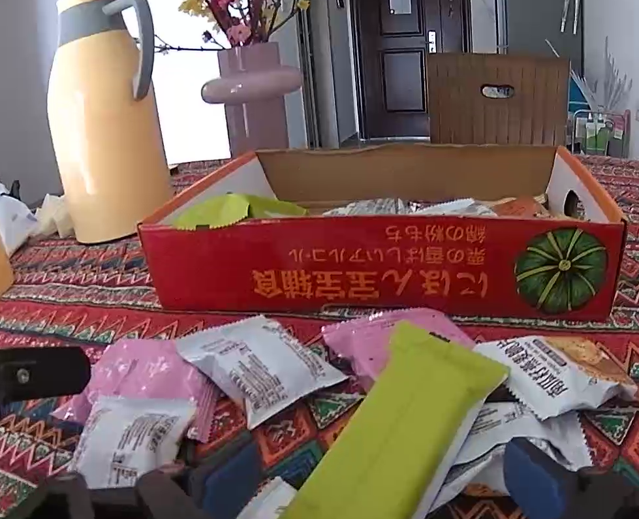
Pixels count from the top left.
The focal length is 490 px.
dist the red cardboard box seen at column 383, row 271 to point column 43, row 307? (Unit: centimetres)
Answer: 32.4 cm
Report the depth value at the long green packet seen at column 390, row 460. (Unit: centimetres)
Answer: 15.4 cm
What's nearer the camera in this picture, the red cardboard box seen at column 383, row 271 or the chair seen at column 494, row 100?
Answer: The red cardboard box
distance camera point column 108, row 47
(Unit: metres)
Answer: 0.486 m
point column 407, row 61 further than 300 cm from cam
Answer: Yes
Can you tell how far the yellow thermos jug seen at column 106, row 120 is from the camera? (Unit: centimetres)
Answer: 50.2 cm
